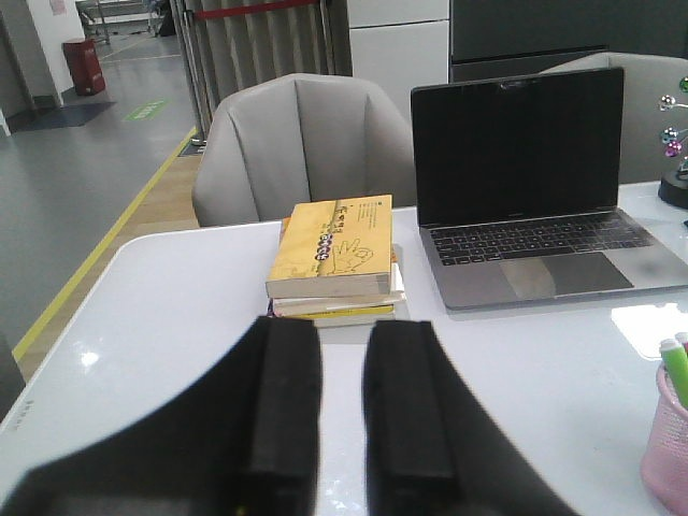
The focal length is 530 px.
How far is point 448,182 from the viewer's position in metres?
0.78

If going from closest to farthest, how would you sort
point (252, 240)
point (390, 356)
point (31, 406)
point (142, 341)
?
point (390, 356) < point (31, 406) < point (142, 341) < point (252, 240)

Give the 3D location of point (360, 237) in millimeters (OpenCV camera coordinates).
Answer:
(20, 4, 672)

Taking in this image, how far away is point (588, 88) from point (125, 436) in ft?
2.64

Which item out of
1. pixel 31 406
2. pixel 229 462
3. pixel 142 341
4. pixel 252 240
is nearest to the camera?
pixel 229 462

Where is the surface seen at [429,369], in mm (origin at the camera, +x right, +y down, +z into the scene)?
(15, 24, 95)

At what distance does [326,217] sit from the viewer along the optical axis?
29.06 inches

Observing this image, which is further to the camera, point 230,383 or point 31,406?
point 31,406

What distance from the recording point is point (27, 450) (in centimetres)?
50.2

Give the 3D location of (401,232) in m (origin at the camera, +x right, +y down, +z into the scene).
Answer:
(0.088, -0.002, 0.815)

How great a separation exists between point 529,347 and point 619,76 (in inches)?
16.92

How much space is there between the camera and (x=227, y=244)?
83.3 cm

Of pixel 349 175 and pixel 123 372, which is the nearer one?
pixel 123 372

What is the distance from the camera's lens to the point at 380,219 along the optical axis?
707 millimetres

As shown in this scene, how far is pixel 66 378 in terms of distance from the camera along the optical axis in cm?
58.9

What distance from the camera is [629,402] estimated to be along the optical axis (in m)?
0.49

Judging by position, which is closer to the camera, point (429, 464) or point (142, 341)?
point (429, 464)

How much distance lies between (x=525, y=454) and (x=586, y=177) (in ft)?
1.57

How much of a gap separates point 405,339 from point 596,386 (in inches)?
18.81

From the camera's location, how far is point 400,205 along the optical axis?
1102 millimetres

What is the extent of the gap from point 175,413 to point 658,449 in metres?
0.42

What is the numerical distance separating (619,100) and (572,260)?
0.828ft

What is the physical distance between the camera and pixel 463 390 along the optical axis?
9.0cm
